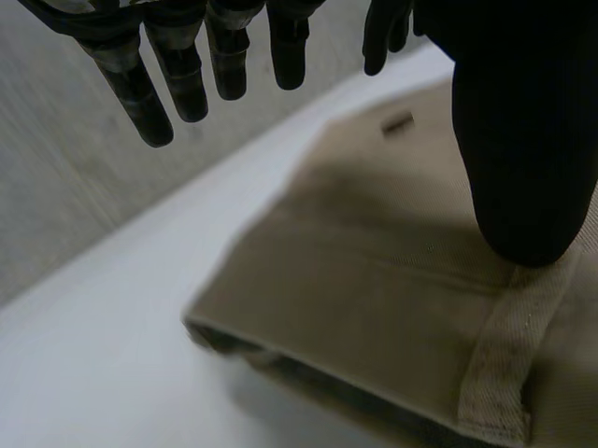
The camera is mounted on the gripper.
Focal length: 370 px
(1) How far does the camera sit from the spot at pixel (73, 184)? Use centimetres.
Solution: ~56.5 cm
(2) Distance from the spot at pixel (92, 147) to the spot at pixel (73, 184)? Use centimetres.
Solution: ~6.4 cm
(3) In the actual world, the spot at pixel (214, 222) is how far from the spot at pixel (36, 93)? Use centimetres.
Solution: ~36.6 cm
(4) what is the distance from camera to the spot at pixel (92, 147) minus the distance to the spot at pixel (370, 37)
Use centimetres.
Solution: ~37.5 cm
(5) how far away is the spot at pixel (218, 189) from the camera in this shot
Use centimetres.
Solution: ~51.4 cm
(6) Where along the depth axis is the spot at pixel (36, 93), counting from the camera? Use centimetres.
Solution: ~52.6 cm
